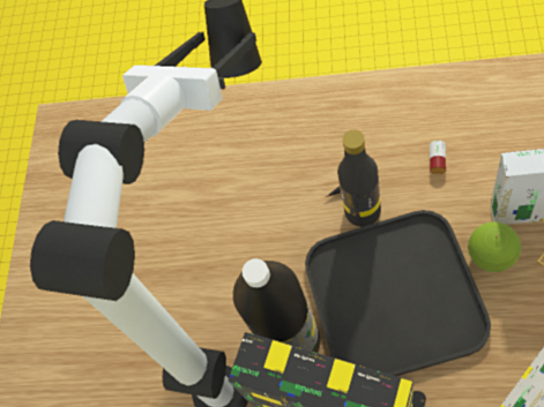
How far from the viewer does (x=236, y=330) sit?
1149 millimetres

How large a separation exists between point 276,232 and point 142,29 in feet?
4.729

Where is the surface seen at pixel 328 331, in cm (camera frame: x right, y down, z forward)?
(8.7, 19.8, 112.0)

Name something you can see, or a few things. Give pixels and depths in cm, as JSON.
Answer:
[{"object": "box", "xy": [326, 398], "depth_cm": 79.3}, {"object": "tray", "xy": [397, 294], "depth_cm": 112.8}, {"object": "bottle", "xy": [358, 181], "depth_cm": 105.9}]

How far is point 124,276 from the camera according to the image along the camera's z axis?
2.063ft

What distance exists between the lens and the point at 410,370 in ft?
3.498

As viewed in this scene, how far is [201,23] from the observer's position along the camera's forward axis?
239.3cm

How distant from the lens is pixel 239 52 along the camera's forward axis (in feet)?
2.926

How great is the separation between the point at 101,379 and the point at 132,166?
1.743 ft

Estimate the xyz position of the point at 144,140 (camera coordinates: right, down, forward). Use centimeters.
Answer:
(-13.8, -6.9, 78.0)

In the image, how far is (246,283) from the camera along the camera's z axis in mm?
870

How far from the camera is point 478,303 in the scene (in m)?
1.099

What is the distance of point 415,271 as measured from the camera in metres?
1.140
